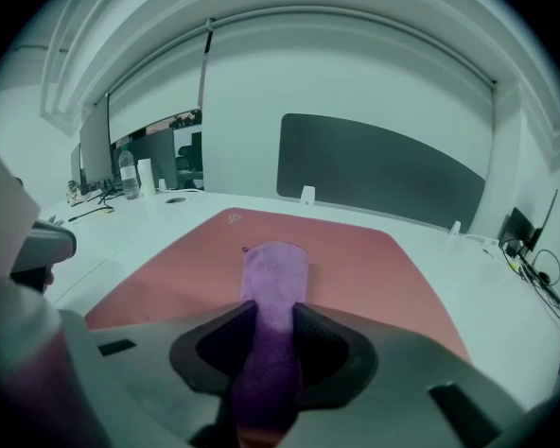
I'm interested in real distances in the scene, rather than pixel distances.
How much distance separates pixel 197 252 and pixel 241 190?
1.980 feet

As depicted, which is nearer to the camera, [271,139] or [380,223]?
[380,223]

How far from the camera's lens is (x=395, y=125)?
46.7 centimetres

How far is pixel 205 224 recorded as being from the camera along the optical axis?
261 millimetres

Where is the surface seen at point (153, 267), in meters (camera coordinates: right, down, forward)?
(-0.164, 0.054, 0.144)

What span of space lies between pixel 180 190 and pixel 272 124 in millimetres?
496

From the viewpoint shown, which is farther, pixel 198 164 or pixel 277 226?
pixel 198 164

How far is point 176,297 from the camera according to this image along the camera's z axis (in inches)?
4.50

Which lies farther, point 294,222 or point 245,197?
point 245,197

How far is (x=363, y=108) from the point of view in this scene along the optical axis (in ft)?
1.56

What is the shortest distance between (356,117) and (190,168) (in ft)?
5.44

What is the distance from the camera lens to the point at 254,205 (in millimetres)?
387

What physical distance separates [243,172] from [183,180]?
1.16 metres

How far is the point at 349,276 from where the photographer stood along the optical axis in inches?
6.46

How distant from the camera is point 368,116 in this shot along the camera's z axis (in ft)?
1.60

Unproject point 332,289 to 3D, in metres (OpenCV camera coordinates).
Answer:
(0.058, 0.072, 0.144)

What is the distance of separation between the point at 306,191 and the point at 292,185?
0.04 meters

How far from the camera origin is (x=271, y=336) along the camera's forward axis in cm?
8.8

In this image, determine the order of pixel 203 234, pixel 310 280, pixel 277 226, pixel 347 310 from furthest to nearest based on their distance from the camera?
pixel 277 226 → pixel 203 234 → pixel 310 280 → pixel 347 310

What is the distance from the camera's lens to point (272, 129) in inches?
23.26

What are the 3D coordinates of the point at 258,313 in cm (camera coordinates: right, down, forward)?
(-1.6, 6.8, 9.7)

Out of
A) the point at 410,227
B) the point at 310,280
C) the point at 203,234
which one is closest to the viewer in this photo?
the point at 310,280

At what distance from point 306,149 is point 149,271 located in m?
0.42
